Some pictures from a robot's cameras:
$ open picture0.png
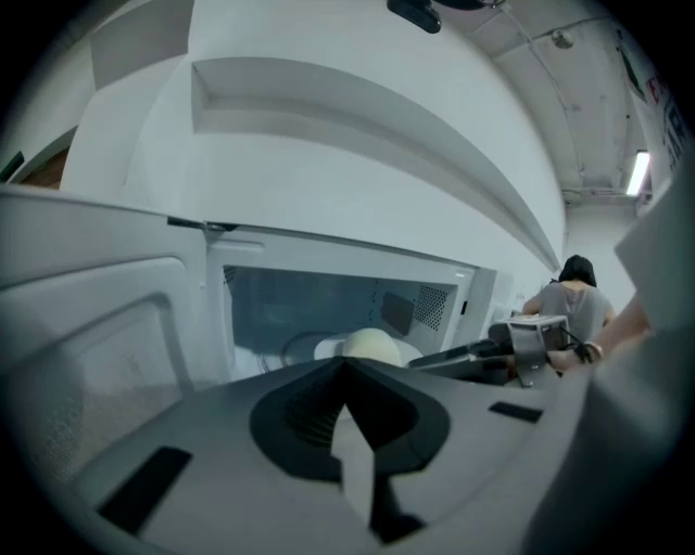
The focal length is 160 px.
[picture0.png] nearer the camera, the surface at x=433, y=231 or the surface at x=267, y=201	surface at x=267, y=201
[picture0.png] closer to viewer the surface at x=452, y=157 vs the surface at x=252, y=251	surface at x=252, y=251
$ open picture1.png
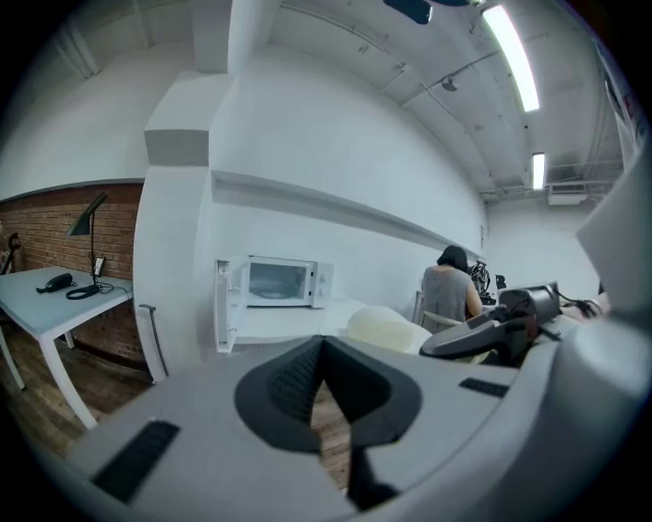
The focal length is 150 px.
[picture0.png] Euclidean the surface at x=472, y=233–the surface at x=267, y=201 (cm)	88.6
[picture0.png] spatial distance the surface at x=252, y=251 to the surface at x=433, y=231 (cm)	65.2
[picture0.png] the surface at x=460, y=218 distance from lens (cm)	63.6
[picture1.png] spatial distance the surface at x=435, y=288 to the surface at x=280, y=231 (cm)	127.9
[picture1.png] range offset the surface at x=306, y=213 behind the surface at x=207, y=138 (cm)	56.7
